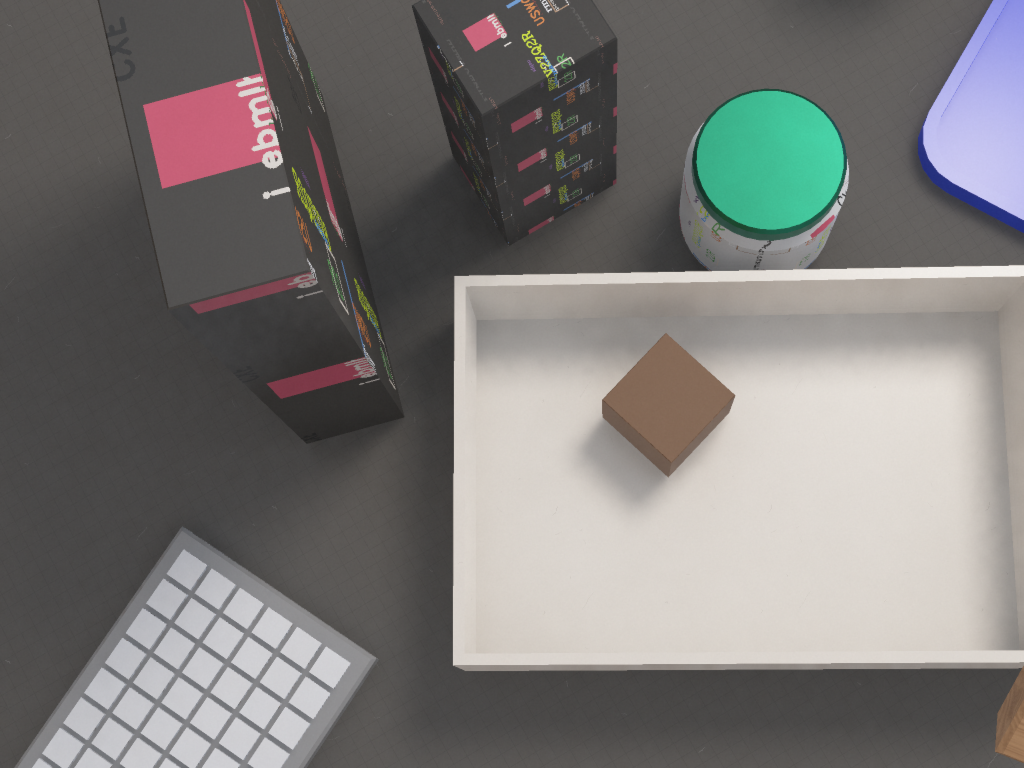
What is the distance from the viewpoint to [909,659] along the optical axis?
0.82 metres

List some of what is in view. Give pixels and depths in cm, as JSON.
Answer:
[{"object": "cube", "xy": [667, 404], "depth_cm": 87.3}, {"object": "box", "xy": [525, 102], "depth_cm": 76.5}]

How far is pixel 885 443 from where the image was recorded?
912mm

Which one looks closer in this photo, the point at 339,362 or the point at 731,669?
the point at 339,362

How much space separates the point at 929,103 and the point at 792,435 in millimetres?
210

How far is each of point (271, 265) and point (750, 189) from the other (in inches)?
11.95

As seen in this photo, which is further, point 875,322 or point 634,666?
point 875,322

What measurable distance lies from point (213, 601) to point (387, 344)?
171 millimetres

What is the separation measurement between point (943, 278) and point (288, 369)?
13.34 inches

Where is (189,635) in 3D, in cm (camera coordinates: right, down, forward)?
(-17.4, 13.6, 90.1)

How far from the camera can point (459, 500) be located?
84.6cm

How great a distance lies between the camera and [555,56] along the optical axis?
2.477ft

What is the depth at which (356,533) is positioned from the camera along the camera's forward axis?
92.2cm

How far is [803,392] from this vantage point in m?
0.92

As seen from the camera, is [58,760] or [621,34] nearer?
[58,760]

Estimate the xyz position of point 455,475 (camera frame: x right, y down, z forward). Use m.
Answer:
(-0.029, 0.046, 0.849)

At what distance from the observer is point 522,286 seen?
87.0cm

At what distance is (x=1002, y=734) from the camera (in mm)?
544
